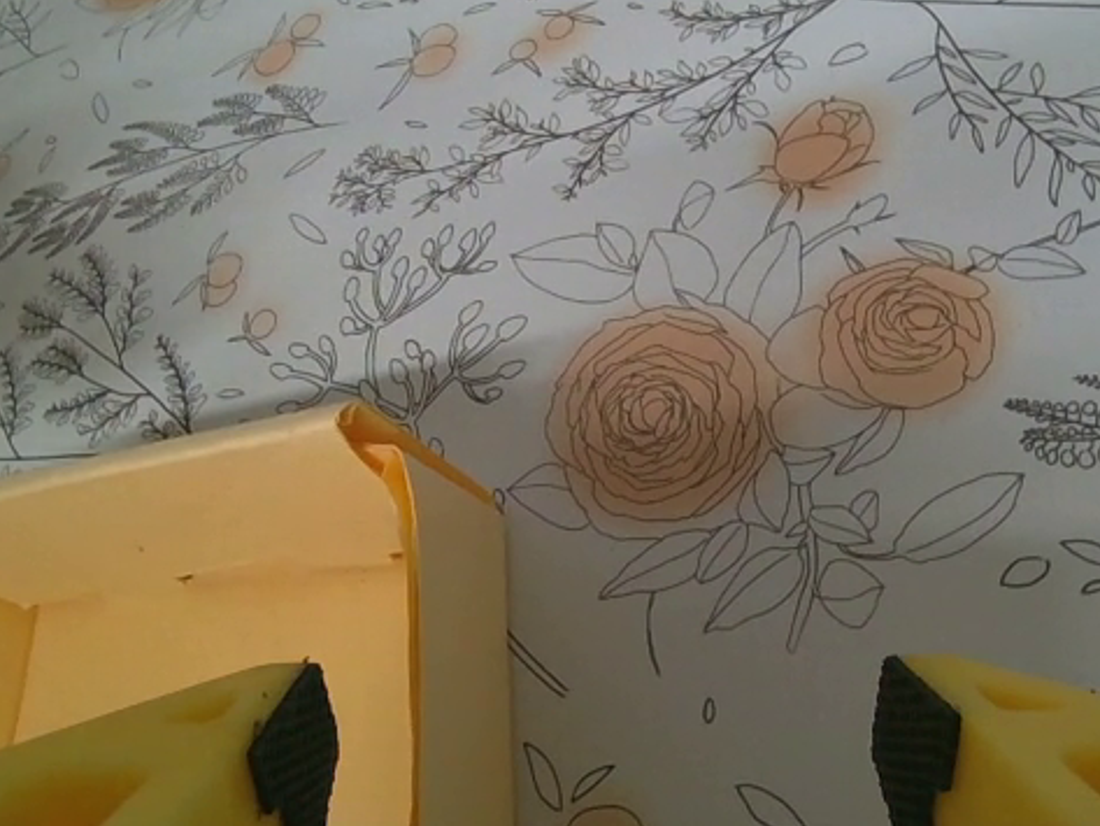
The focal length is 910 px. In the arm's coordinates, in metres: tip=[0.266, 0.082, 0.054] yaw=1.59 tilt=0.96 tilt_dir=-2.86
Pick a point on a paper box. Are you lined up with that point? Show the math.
Paper box: pixel (26, 606)
Spot straight below the gripper: (707, 732)
Error right in the image ≈ -0.134 m
Error up in the image ≈ 0.029 m
Image right, in the arm's axes = (cos(yaw), sin(yaw)) = (cos(1.59), sin(1.59)) = (-0.019, 1.000)
Image up, in the arm's axes = (-sin(yaw), cos(yaw)) = (-1.000, -0.019)
Move = error right · image right + error up · image up = -0.134 · (-0.019, 1.000) + 0.029 · (-1.000, -0.019) = (-0.026, -0.135) m
Target = tip + move = (0.266, 0.082) + (-0.026, -0.135) = (0.240, -0.053) m
Distance to move = √((-0.026)² + (-0.135)²) = 0.137 m
Lined up (within 0.02 m)? 0.137 ≥ 0.02, so no
